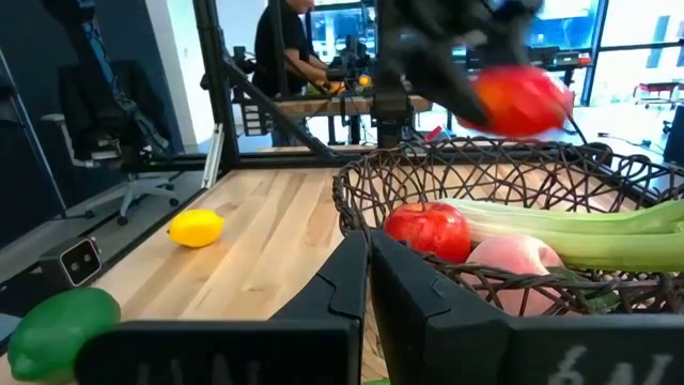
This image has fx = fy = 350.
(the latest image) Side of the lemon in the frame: left.
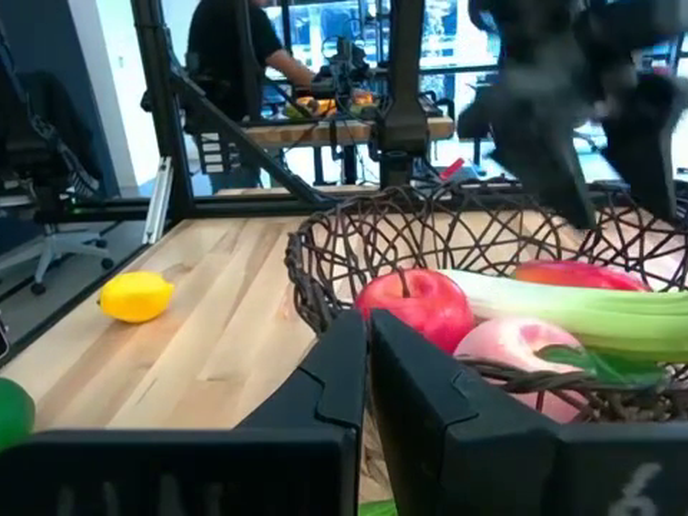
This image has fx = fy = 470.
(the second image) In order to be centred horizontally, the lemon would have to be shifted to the right.
